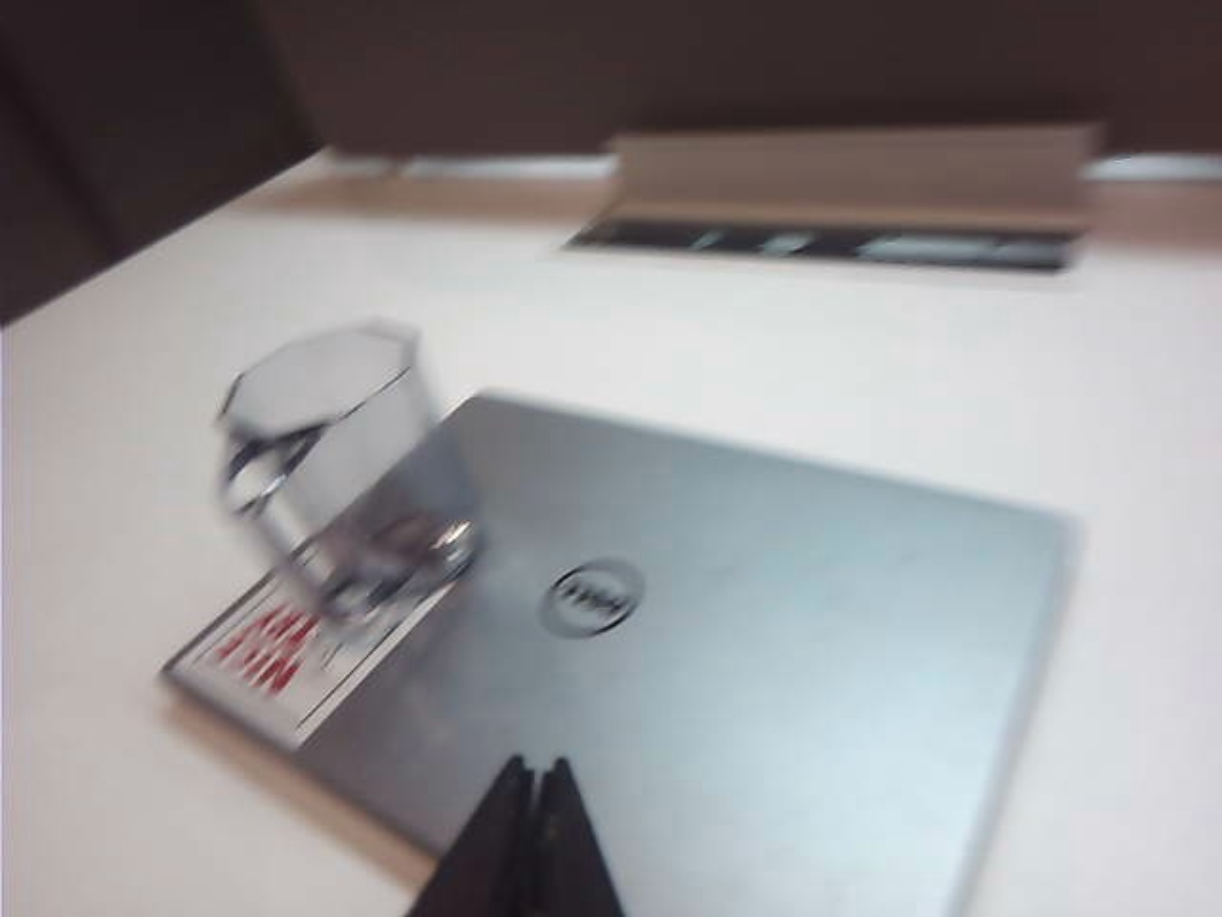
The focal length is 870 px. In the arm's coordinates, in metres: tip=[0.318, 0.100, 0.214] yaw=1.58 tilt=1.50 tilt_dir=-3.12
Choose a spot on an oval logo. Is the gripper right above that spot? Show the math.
Oval logo: at (596, 597)
Spot straight below the gripper: below the picture
Offset right in the picture ≈ -0.037 m
Offset up in the picture ≈ 0.204 m
Picture right, in the arm's axes = (cos(yaw), sin(yaw)) = (cos(1.58), sin(1.58)) = (-0.009, 1.000)
Picture up, in the arm's axes = (-sin(yaw), cos(yaw)) = (-1.000, -0.009)
Move = offset right × picture right + offset up × picture up = -0.037 × (-0.009, 1.000) + 0.204 × (-1.000, -0.009) = (-0.204, -0.039) m
New position = tip + move = (0.318, 0.100) + (-0.204, -0.039) = (0.114, 0.061) m
Length of the move = √((-0.204)² + (-0.039)²) = 0.208 m
Lined up (within 0.02 m)? 0.208 ≥ 0.02, so no
